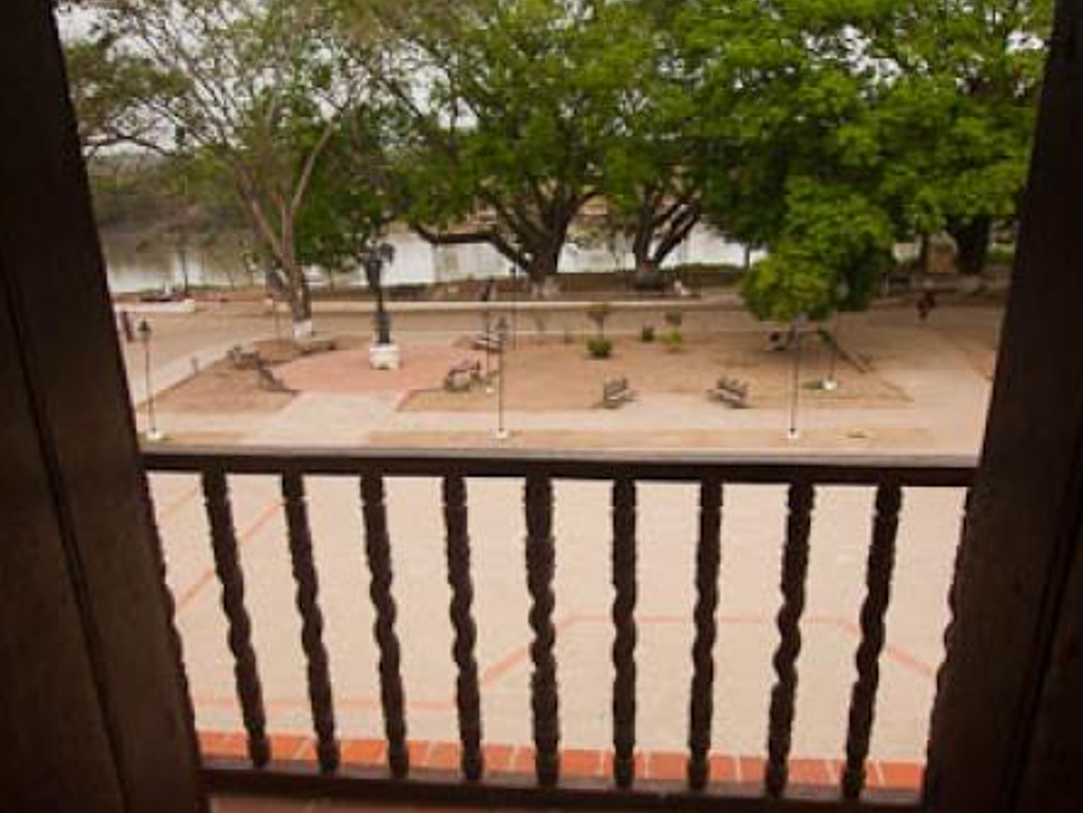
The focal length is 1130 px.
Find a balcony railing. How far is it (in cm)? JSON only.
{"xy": [541, 624], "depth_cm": 259.5}
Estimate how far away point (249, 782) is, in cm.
269.2
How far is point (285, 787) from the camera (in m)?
2.685
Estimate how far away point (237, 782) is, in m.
2.693
